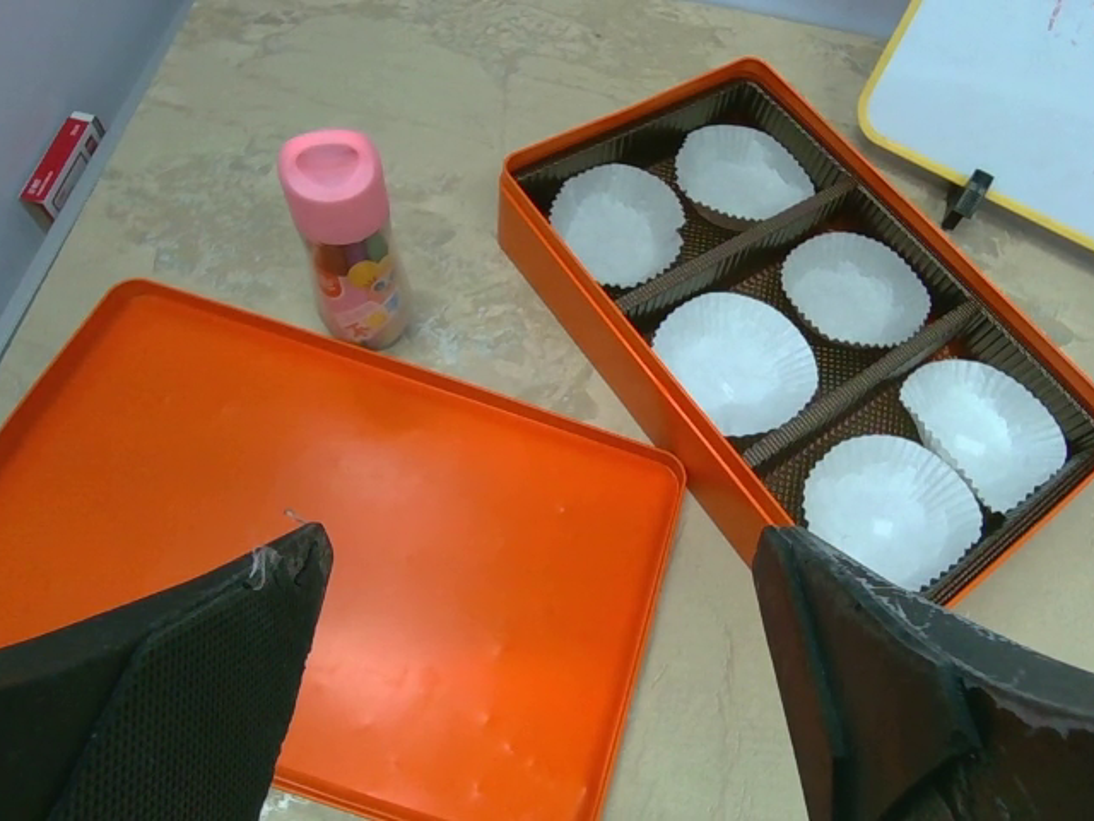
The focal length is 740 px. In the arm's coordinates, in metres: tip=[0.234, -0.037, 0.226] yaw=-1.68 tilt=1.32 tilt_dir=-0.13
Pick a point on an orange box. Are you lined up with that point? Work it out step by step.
Orange box: pixel (744, 471)
Where the gripper would land if it went straight down: (525, 687)
Error right in the picture ≈ 0.094 m
Error up in the picture ≈ 0.089 m
Picture right, in the arm's axes = (cos(yaw), sin(yaw)) = (cos(-1.68), sin(-1.68)) = (-0.109, -0.994)
Picture up, in the arm's axes = (-sin(yaw), cos(yaw)) = (0.994, -0.109)
Move = error right · picture right + error up · picture up = 0.094 · (-0.109, -0.994) + 0.089 · (0.994, -0.109) = (0.078, -0.103) m
Target = tip + move = (0.234, -0.037) + (0.078, -0.103) = (0.312, -0.140) m
Distance to move = √(0.078² + (-0.103)²) = 0.129 m
Lined up (within 0.02 m)? 0.129 ≥ 0.02, so no
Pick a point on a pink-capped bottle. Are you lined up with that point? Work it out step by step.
Pink-capped bottle: pixel (332, 171)
Where the gripper would land if it went straight down: (525, 687)
Error right in the picture ≈ -0.092 m
Error up in the picture ≈ 0.183 m
Picture right, in the arm's axes = (cos(yaw), sin(yaw)) = (cos(-1.68), sin(-1.68)) = (-0.109, -0.994)
Picture up, in the arm's axes = (-sin(yaw), cos(yaw)) = (0.994, -0.109)
Move = error right · picture right + error up · picture up = -0.092 · (-0.109, -0.994) + 0.183 · (0.994, -0.109) = (0.192, 0.072) m
Target = tip + move = (0.234, -0.037) + (0.192, 0.072) = (0.426, 0.035) m
Distance to move = √(0.192² + 0.072²) = 0.205 m
Lined up (within 0.02 m)? 0.205 ≥ 0.02, so no
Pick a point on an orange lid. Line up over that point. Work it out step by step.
Orange lid: pixel (205, 426)
Where the gripper would land if it went straight down: (525, 687)
Error right in the picture ≈ -0.168 m
Error up in the picture ≈ 0.121 m
Picture right, in the arm's axes = (cos(yaw), sin(yaw)) = (cos(-1.68), sin(-1.68)) = (-0.109, -0.994)
Picture up, in the arm's axes = (-sin(yaw), cos(yaw)) = (0.994, -0.109)
Move = error right · picture right + error up · picture up = -0.168 · (-0.109, -0.994) + 0.121 · (0.994, -0.109) = (0.139, 0.154) m
Target = tip + move = (0.234, -0.037) + (0.139, 0.154) = (0.373, 0.117) m
Distance to move = √(0.139² + 0.154²) = 0.207 m
Lined up to begin with (within 0.02 m)? 0.207 ≥ 0.02, so no
